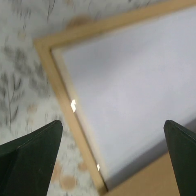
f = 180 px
[request] How far are the gripper fingertips from the white sheet at (155, 81) (cm)? Round it.
[reply] I'd put it at 17 centimeters.
